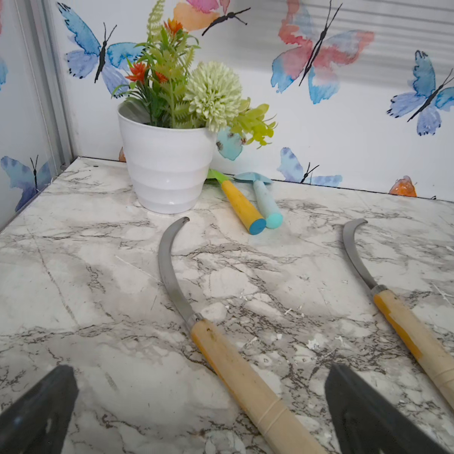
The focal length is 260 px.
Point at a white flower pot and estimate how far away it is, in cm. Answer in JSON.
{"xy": [168, 156], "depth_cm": 28.7}
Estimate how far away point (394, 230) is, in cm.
37.7
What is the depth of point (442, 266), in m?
0.325
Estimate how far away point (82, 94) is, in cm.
44.3
